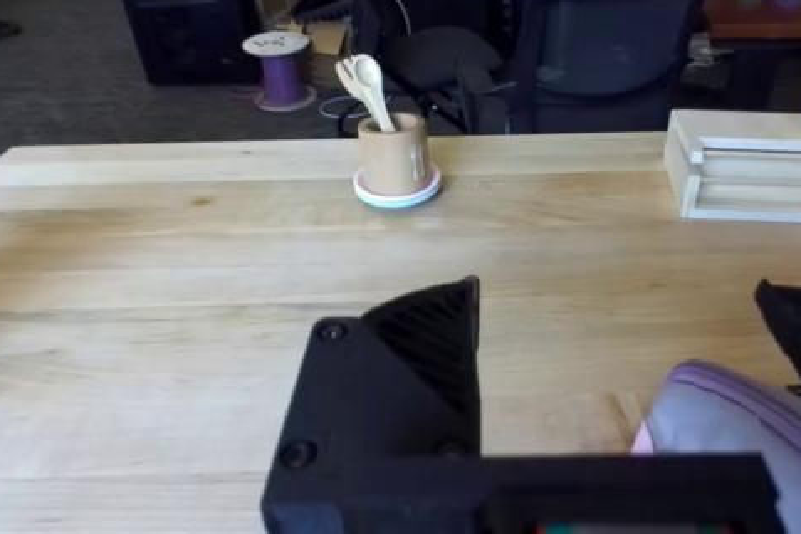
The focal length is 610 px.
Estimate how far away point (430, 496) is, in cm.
9.0
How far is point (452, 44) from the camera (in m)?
1.60
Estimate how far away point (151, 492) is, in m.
0.32
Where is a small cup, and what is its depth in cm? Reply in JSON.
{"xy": [397, 170], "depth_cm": 52.3}
